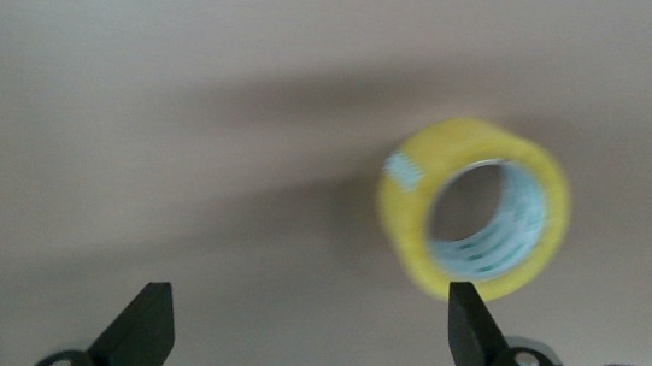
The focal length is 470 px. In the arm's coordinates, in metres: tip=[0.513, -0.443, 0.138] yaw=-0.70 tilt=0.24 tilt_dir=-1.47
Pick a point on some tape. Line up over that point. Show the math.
Tape: pixel (523, 236)
Going straight down, the gripper lands at: (285, 156)
Offset right in the picture ≈ 0.150 m
Offset up in the picture ≈ -0.054 m
Picture right, in the arm's axes = (cos(yaw), sin(yaw)) = (cos(-0.70), sin(-0.70)) = (0.765, -0.644)
Picture up, in the arm's axes = (-sin(yaw), cos(yaw)) = (0.644, 0.765)
Move = offset right × picture right + offset up × picture up = 0.150 × (0.765, -0.644) + (-0.054) × (0.644, 0.765) = (0.080, -0.138) m
New position = tip + move = (0.513, -0.443) + (0.080, -0.138) = (0.593, -0.581) m
Length of the move = √(0.080² + (-0.138)²) = 0.160 m
Lined up already (within 0.02 m)? 0.160 ≥ 0.02, so no
